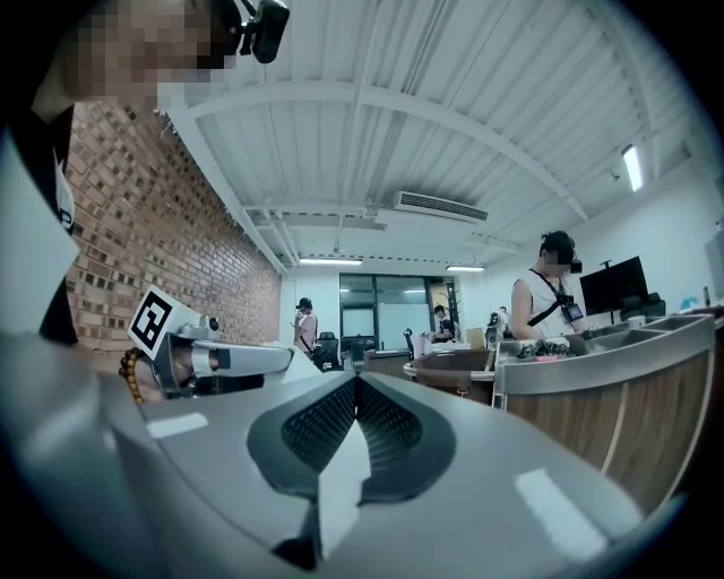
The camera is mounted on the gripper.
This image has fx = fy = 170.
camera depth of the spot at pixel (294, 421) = 0.058 meters.
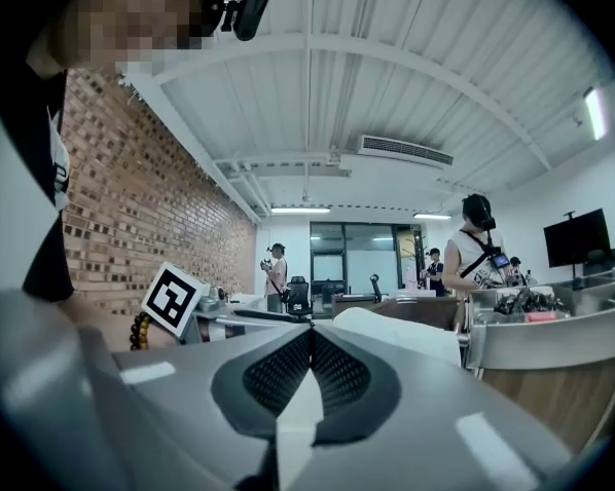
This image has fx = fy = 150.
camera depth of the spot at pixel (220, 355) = 0.066 meters.
